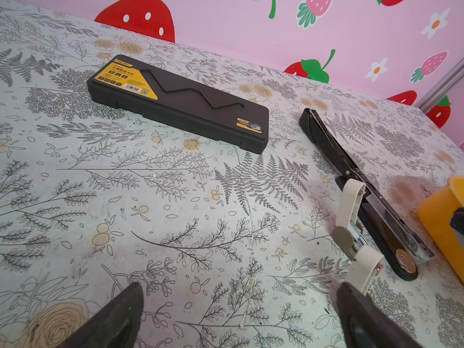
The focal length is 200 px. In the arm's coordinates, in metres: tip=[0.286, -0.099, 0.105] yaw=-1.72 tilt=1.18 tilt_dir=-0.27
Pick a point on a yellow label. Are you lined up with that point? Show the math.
Yellow label: at (126, 78)
Spot straight below the gripper: (207, 322)
Gap right in the image ≈ -0.142 m
Gap up in the image ≈ 0.255 m
Image right, in the arm's axes = (cos(yaw), sin(yaw)) = (cos(-1.72), sin(-1.72)) = (-0.149, -0.989)
Image up, in the arm's axes = (-sin(yaw), cos(yaw)) = (0.989, -0.149)
Move = gap right × image right + gap up × image up = -0.142 × (-0.149, -0.989) + 0.255 × (0.989, -0.149) = (0.273, 0.102) m
Target = tip + move = (0.286, -0.099) + (0.273, 0.102) = (0.559, 0.003) m
Distance to move = √(0.273² + 0.102²) = 0.291 m
Lined up (within 0.02 m)? 0.291 ≥ 0.02, so no
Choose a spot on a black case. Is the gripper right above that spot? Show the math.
Black case: at (191, 107)
Spot straight below the gripper: (207, 322)
Gap right in the image ≈ -0.051 m
Gap up in the image ≈ 0.232 m
Image right, in the arm's axes = (cos(yaw), sin(yaw)) = (cos(-1.72), sin(-1.72)) = (-0.149, -0.989)
Image up, in the arm's axes = (-sin(yaw), cos(yaw)) = (0.989, -0.149)
Move = gap right × image right + gap up × image up = -0.051 × (-0.149, -0.989) + 0.232 × (0.989, -0.149) = (0.237, 0.016) m
Target = tip + move = (0.286, -0.099) + (0.237, 0.016) = (0.523, -0.083) m
Distance to move = √(0.237² + 0.016²) = 0.238 m
Lined up (within 0.02 m)? 0.238 ≥ 0.02, so no
